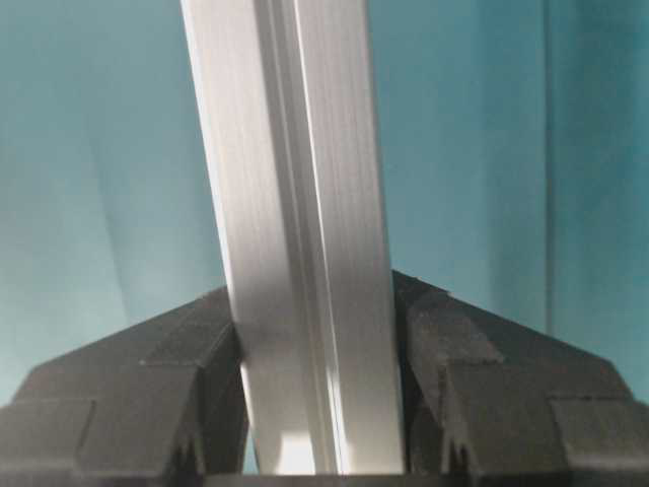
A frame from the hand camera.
The distance between the lens and point (74, 47) is 445 millimeters.
The z-distance from the camera to point (560, 277) is 498 millimeters.
Along the camera's viewing axis, point (109, 247) is 491 millimeters out.
A string stretched from point (560, 277) to point (116, 302) would measure 338 millimeters.
Between point (253, 220) and point (174, 226), the nearer to the camera turns out to be point (253, 220).
Relative to the camera, point (116, 302) sits at a depth of 503 millimeters.
The distance between the lens and point (154, 217) is 487 millimeters.
